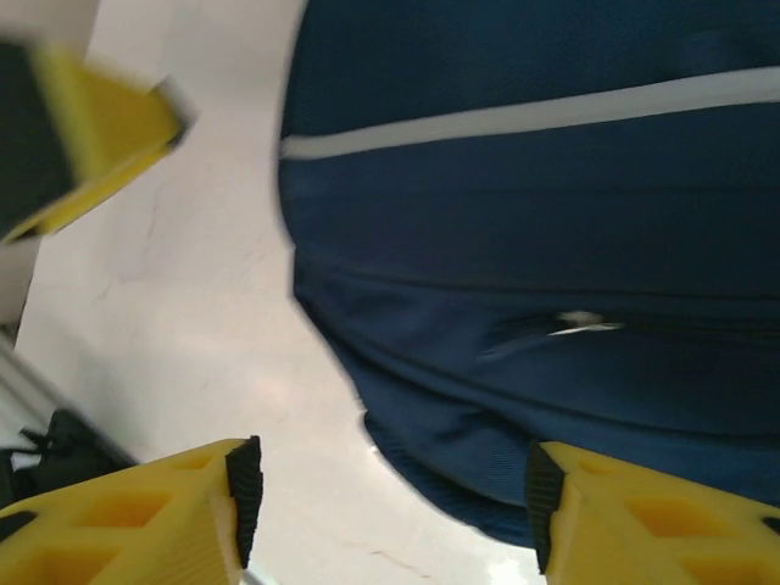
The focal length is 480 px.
- the bag @ <529, 188> approach depth from the gripper tips: 9.2 cm
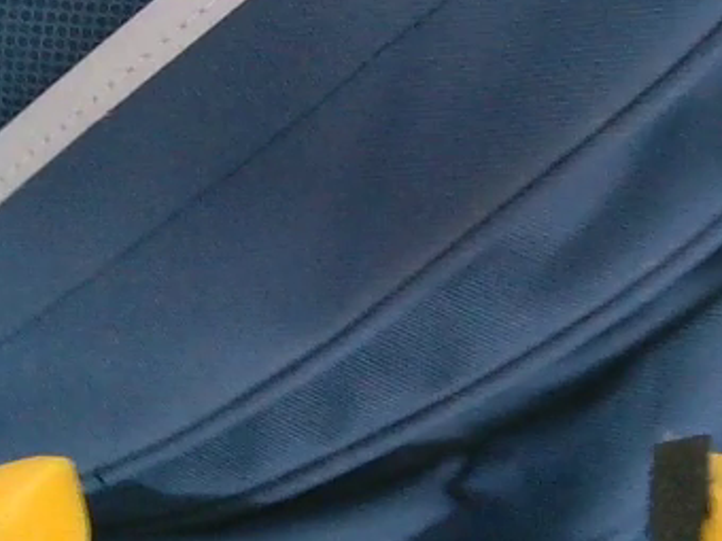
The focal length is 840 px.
- the backpack @ <449, 194> approach depth from the gripper tips: 6.1 cm
